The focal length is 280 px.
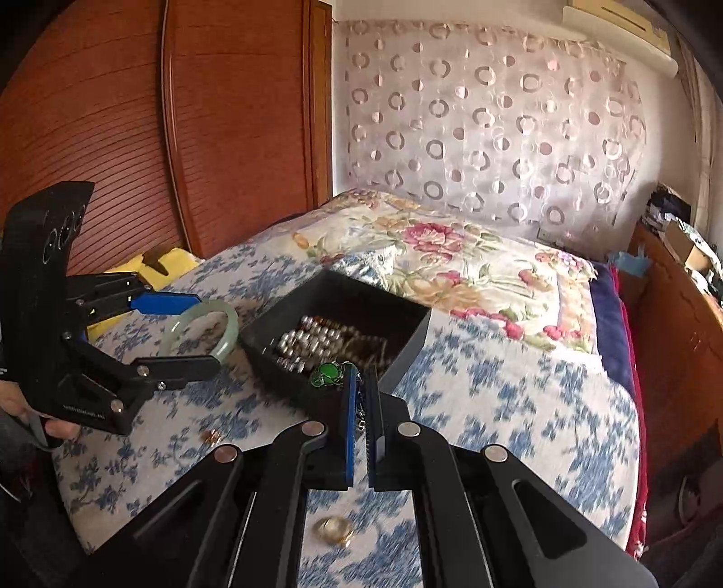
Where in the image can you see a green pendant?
[326, 374]

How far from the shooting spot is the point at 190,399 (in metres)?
0.23

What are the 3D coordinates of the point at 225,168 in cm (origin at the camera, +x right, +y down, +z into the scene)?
(-51.1, -51.8, 87.8)

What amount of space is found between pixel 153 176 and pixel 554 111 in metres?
2.15

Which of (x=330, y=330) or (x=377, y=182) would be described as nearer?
(x=330, y=330)

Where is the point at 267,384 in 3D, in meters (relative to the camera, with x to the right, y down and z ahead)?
(-0.089, 0.076, 0.250)

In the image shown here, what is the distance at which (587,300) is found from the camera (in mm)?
807

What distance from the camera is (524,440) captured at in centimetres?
19.6

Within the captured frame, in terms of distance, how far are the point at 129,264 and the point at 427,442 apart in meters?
0.77

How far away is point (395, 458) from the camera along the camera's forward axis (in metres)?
0.07

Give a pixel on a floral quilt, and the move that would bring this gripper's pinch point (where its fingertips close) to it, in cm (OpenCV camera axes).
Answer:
(452, 253), offset (35.6, -23.4, 89.8)

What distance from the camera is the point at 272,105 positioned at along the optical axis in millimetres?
915

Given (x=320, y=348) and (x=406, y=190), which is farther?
(x=406, y=190)

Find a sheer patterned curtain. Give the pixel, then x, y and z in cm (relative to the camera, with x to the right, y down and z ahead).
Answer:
[488, 122], at (86.3, -122.4, 143.1)

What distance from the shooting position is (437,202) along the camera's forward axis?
1971 millimetres

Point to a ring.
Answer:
[335,529]

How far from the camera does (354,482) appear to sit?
18.2 centimetres

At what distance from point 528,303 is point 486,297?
6.02 inches

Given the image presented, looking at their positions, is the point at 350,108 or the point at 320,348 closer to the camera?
the point at 320,348

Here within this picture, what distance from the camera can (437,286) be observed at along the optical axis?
0.84 meters

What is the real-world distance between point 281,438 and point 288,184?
1.32 m
